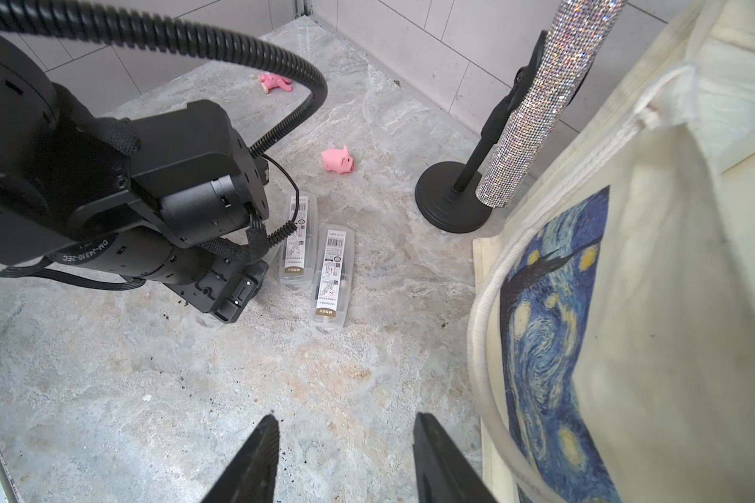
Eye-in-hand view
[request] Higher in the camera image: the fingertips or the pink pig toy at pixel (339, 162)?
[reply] the pink pig toy at pixel (339, 162)
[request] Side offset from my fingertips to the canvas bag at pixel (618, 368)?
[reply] 12.9 cm right
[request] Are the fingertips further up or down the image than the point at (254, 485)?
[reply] up
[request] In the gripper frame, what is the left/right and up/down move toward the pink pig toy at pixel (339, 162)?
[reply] 1.7 cm left, 2.4 cm up
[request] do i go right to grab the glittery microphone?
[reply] yes
